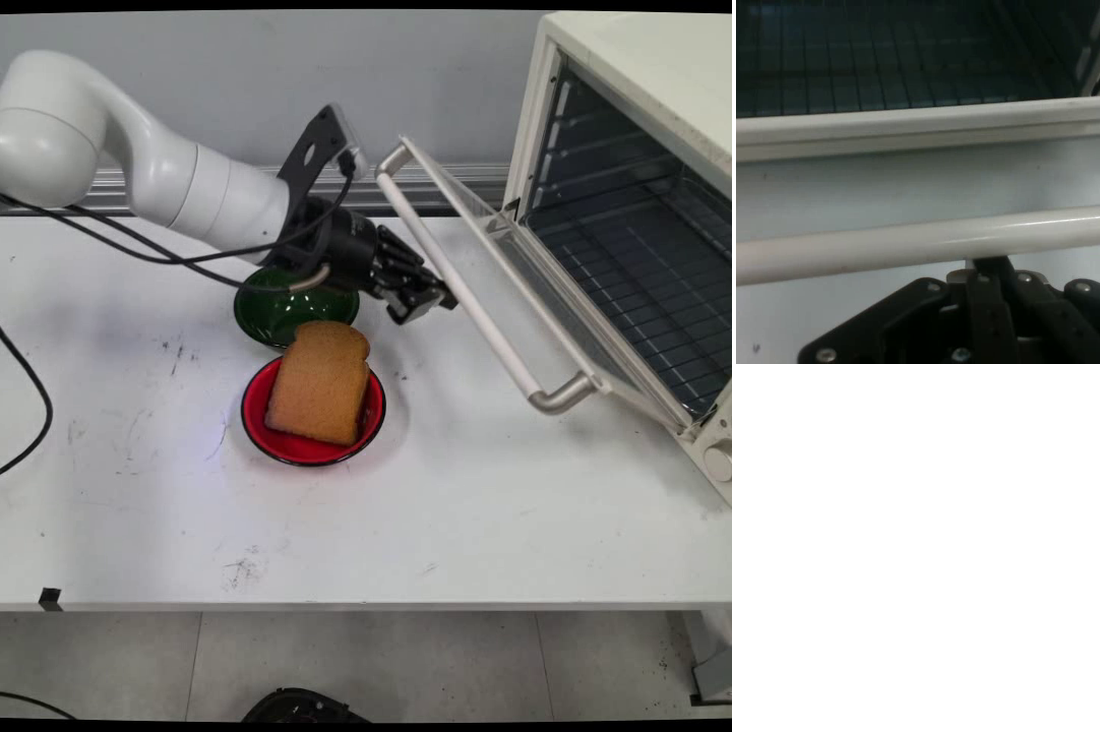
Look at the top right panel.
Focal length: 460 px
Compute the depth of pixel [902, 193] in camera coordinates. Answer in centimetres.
42 centimetres
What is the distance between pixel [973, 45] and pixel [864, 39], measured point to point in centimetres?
13 centimetres
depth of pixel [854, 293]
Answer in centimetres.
35 centimetres
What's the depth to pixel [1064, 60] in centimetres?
46 centimetres
